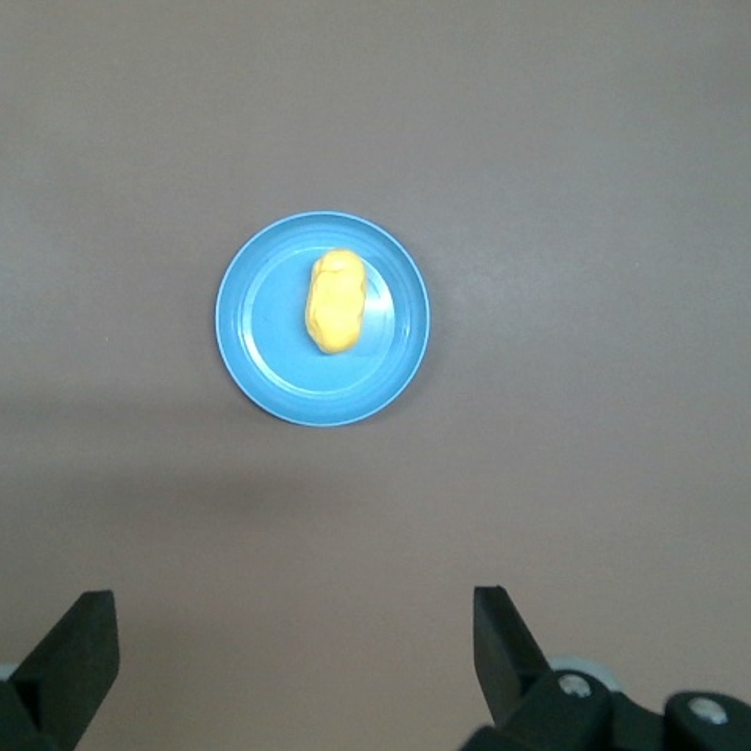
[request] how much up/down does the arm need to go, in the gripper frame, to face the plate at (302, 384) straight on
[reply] 0.5cm up
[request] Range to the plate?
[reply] 58.4cm
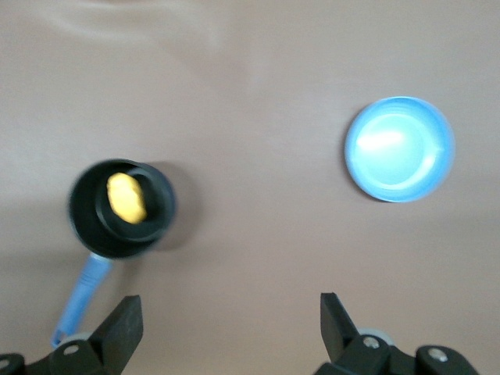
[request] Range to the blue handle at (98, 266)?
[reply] 51.4cm
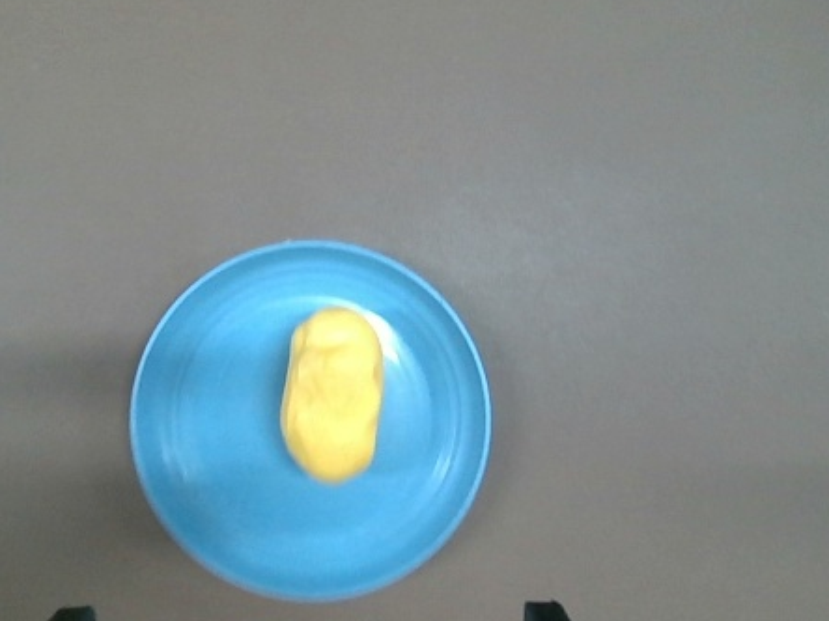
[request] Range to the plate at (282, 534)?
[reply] 41.9cm
